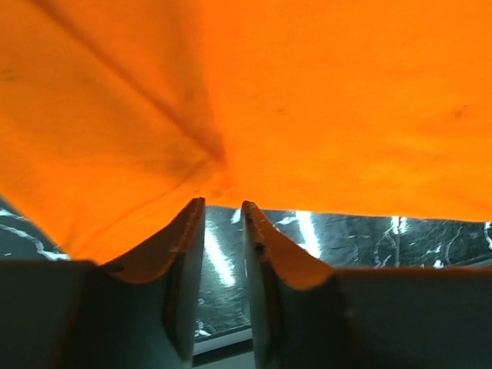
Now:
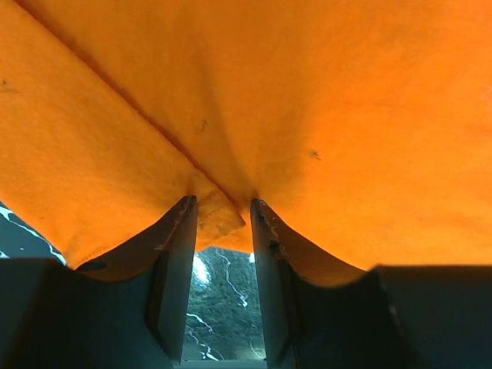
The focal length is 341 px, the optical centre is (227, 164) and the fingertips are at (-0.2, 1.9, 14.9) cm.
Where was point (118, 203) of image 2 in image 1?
[116, 178]
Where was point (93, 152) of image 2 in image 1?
[92, 130]
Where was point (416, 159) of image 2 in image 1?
[356, 104]
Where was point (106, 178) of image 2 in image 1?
[104, 155]
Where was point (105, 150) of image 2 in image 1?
[103, 126]
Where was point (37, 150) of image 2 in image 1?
[37, 136]
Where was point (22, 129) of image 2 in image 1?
[22, 116]
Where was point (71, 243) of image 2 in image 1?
[71, 231]
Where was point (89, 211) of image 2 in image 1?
[87, 193]
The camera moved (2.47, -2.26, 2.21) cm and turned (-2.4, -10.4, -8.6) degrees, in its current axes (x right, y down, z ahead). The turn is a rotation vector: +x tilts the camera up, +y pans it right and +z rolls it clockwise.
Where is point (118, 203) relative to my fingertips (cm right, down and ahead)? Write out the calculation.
Match in image 1: (116, 178)
Lens distortion: small
With the camera's turn undone = (116, 178) rotated by (2.4, 10.4, 8.6) degrees = (181, 152)
Disparity in x = 181 - 118 = 63 px
Pixels from centre = 181 - 227 = -46 px
Depth = (focal length · move right - pixels from centre · move ahead) / disparity = (341 · 2.47 - (-46) · 2.21) / 63 = (842.27 - (-101.66)) / 63 = 943.93 / 63 = 15.0 cm
Right of the camera = (x - centre x) · depth / focal length = (118 - 227) · 15.0 / 341 = -4.8 cm
Down from the camera = (y - centre y) · depth / focal length = (203 - 164) · 15.0 / 341 = 1.7 cm
From the fingertips = (right, down, depth) - fingertips = (-4.8, 1.7, 15.0) - (-0.2, 1.9, 14.9) = (-4.6, -0.2, 0.1) cm
Is that point where the fingertips would close? maybe
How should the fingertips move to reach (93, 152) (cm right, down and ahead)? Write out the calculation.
Match in image 1: (92, 130)
Lens distortion: small
With the camera's turn undone = (92, 130) rotated by (2.4, 10.4, 8.6) degrees = (166, 103)
Disparity in x = 166 - 93 = 73 px
Pixels from centre = 166 - 227 = -61 px
Depth = (focal length · move right - pixels from centre · move ahead) / disparity = (341 · 2.47 - (-61) · 2.21) / 73 = (842.27 - (-134.81)) / 73 = 977.08 / 73 = 13.4 cm
Right of the camera = (x - centre x) · depth / focal length = (93 - 227) · 13.4 / 341 = -5.3 cm
Down from the camera = (y - centre y) · depth / focal length = (152 - 164) · 13.4 / 341 = -0.5 cm
From the fingertips = (right, down, depth) - fingertips = (-5.3, -0.5, 13.4) - (-0.2, 1.9, 14.9) = (-5.1, -2.4, -1.5) cm
Is that point where the fingertips would close? no
